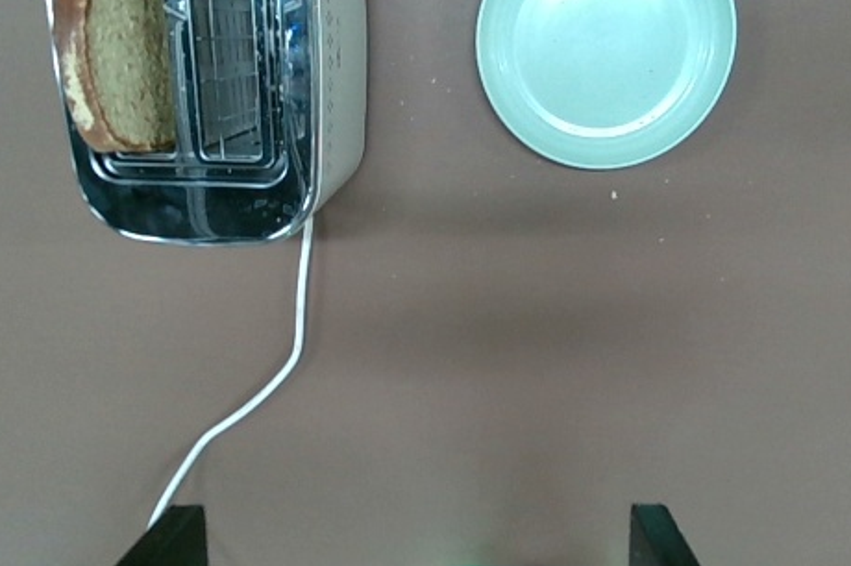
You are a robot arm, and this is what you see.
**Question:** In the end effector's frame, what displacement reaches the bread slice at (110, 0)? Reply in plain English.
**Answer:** 7.1 inches to the left, 6.9 inches up and 9.1 inches forward, relative to the hand.

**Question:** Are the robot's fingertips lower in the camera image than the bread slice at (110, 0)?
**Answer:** Yes.

